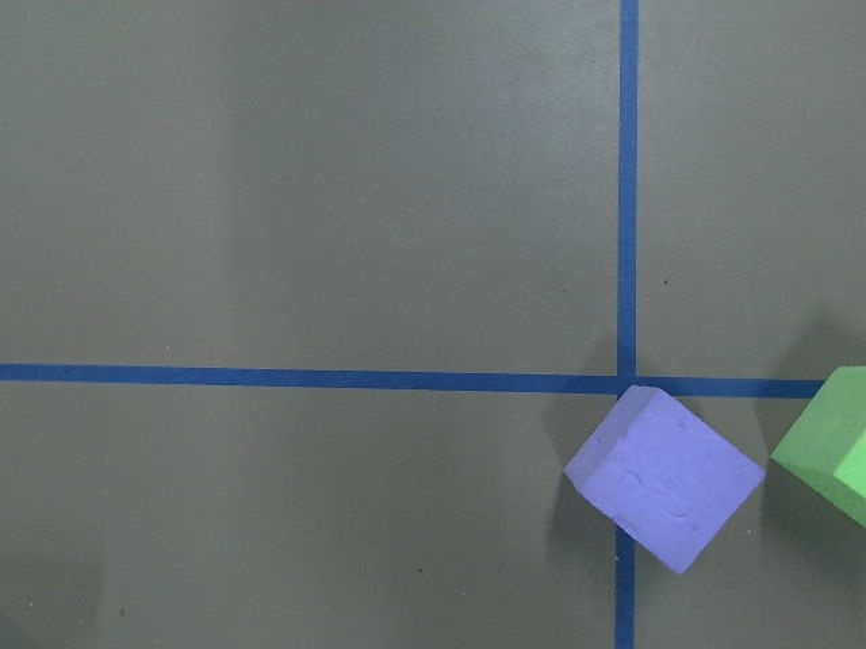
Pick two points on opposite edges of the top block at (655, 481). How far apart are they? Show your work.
Physical size ≈ 6.0 cm
Edge pixels: (620, 525), (704, 423)
Size in pixels = √((704 − 620)² + (525 − 423)²) = 132 px
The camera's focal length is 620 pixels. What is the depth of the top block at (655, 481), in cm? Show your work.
Distance from the camera = focal length × physical size ÷ size in pixels = 620 × 6.0 ÷ 132 = 28.2 cm
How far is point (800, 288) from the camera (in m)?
0.338
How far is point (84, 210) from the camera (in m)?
0.376
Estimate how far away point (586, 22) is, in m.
0.358
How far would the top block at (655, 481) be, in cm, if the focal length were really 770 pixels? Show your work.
Distance from the camera = focal length × physical size ÷ size in pixels = 770 × 6.0 ÷ 132 = 35.0 cm
